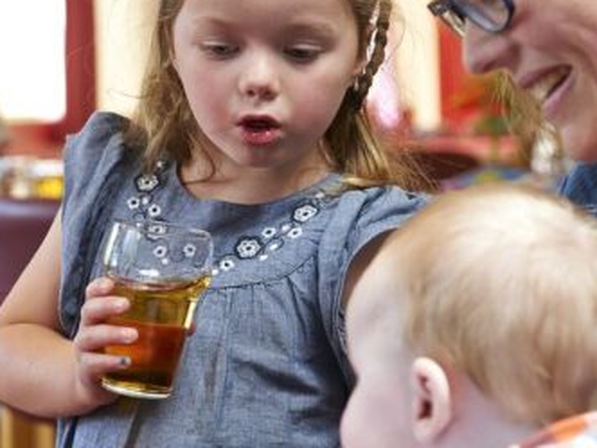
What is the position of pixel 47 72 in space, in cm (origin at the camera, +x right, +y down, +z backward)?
(-125, -75, -995)

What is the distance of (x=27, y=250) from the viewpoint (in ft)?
10.5

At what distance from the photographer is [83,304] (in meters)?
1.84

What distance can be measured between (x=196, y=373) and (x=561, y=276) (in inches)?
23.9

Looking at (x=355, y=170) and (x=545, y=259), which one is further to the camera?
(x=355, y=170)

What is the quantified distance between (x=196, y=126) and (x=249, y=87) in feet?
0.67

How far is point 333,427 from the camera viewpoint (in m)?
1.83

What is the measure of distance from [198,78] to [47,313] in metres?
0.32

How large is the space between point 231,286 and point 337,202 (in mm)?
129

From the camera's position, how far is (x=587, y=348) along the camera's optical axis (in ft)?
4.14

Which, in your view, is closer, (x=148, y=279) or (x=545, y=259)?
(x=545, y=259)

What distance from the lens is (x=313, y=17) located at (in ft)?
5.88

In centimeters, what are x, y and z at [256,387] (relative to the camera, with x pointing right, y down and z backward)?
(-4, 15, -180)

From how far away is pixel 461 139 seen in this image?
723cm

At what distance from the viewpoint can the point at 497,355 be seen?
126 centimetres

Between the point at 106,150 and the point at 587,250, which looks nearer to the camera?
the point at 587,250

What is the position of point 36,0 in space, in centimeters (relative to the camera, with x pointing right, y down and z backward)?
(-132, -112, -1005)

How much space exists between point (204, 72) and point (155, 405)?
1.01ft

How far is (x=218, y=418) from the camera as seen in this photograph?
1802mm

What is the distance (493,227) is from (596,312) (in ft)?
0.29

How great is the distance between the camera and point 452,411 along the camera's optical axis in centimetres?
129
